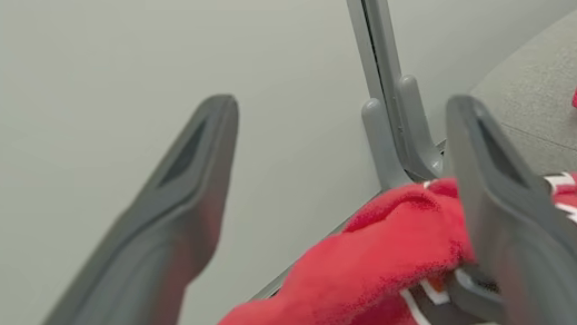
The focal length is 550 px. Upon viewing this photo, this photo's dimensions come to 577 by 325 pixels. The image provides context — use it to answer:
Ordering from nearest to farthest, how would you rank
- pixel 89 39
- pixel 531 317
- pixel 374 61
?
pixel 531 317, pixel 89 39, pixel 374 61

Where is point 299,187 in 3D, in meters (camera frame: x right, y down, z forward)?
(0.018, 0.034, 0.797)

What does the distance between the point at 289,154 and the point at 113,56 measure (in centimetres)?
27.5

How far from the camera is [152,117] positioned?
64.0cm

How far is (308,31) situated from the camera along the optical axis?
0.716 m

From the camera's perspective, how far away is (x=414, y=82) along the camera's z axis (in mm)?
858

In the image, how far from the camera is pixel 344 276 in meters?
0.126

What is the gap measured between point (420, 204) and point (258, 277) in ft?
2.286

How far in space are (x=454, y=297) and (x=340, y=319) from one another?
0.99 inches

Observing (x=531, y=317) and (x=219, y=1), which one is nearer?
(x=531, y=317)

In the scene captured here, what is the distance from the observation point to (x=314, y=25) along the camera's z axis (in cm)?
71.9

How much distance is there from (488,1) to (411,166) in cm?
32.2

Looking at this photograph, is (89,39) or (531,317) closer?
(531,317)

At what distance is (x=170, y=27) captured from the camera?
2.015 feet

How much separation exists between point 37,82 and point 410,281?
0.527 meters

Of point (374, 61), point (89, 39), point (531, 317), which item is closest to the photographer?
point (531, 317)

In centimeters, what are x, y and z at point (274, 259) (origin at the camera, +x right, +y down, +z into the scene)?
(-1.7, 13.4, 81.4)

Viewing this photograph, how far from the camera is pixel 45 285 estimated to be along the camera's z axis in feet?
2.102

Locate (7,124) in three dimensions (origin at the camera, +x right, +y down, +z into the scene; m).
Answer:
(-0.270, -0.040, 0.562)

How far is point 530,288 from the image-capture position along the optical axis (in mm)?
66

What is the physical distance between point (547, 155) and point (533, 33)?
25.03 inches

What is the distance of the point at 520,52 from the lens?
23.43 inches
